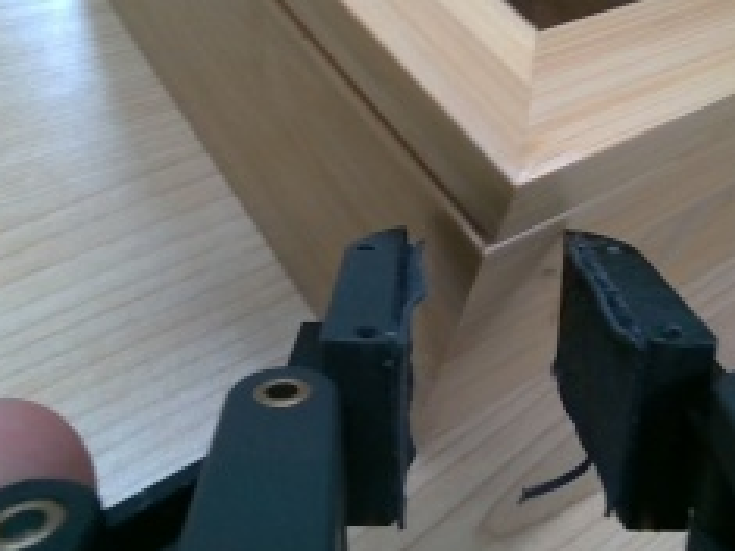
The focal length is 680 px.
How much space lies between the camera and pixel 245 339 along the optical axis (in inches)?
6.50

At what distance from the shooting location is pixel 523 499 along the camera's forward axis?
0.486 feet

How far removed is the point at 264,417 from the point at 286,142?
85 mm

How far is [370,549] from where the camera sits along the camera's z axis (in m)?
0.139

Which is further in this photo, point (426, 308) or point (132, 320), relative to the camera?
point (132, 320)

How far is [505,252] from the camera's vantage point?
8.9 cm

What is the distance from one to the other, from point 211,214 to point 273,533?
0.141m

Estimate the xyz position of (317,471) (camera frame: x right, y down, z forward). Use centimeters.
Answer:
(-0.4, 1.7, 6.0)

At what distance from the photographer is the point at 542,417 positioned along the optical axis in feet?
0.524

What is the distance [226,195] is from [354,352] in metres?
0.128

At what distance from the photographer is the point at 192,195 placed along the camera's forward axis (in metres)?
0.189

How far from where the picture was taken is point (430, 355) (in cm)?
11.3

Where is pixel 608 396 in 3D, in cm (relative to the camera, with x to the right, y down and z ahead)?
(2.9, 1.4, 7.8)

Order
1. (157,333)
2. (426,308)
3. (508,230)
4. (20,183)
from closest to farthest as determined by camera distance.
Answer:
(508,230) < (426,308) < (157,333) < (20,183)

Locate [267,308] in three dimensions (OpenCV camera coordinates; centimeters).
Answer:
(-2.4, 0.8, 17.1)

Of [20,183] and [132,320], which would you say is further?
[20,183]

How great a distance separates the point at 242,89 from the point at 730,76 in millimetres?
102

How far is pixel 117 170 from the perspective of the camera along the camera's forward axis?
19.2 cm

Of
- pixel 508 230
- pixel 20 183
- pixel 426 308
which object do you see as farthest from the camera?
pixel 20 183

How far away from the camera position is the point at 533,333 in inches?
5.08

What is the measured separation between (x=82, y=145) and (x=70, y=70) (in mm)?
33
